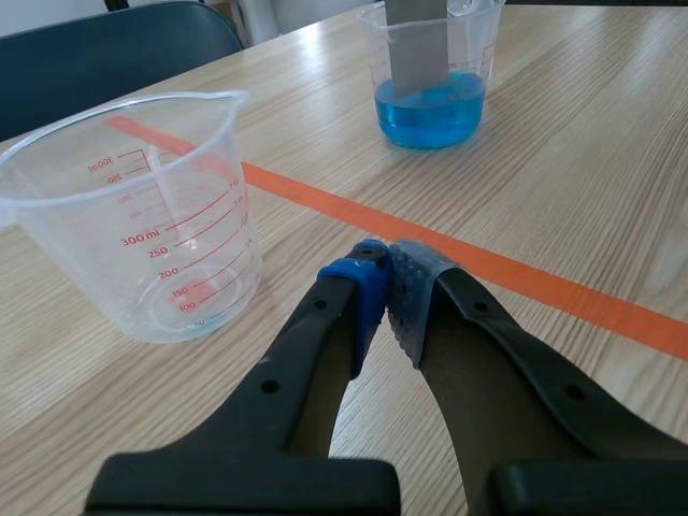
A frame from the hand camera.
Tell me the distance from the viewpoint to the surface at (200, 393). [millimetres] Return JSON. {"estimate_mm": 169}
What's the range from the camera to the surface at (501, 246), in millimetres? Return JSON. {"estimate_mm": 216}
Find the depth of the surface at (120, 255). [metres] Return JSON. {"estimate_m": 0.146}
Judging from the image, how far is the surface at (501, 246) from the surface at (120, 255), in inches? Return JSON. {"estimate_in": 6.8}
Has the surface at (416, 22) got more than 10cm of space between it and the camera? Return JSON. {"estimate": true}
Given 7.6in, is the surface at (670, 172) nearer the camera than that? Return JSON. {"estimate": false}
